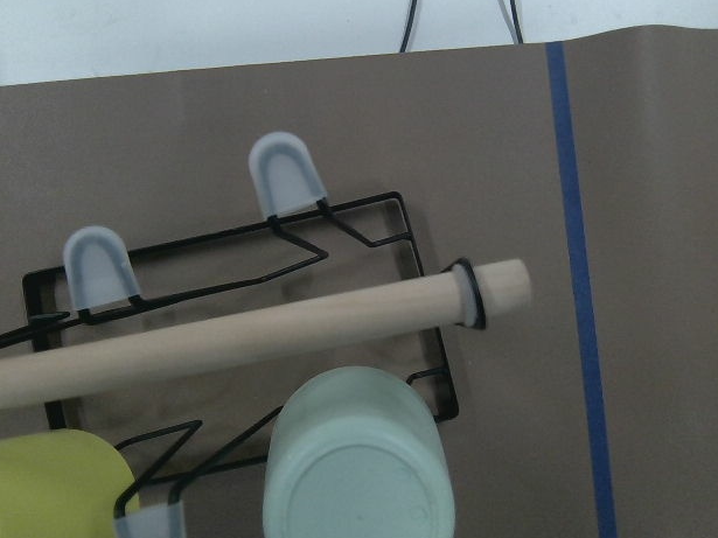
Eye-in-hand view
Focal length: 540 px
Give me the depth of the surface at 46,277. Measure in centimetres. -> 32.5cm
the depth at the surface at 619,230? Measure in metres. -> 0.320m
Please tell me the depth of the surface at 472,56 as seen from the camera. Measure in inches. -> 13.1in
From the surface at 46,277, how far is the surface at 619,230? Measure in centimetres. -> 34.3cm
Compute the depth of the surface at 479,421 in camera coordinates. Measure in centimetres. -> 31.4cm
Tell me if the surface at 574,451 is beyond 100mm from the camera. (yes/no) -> yes
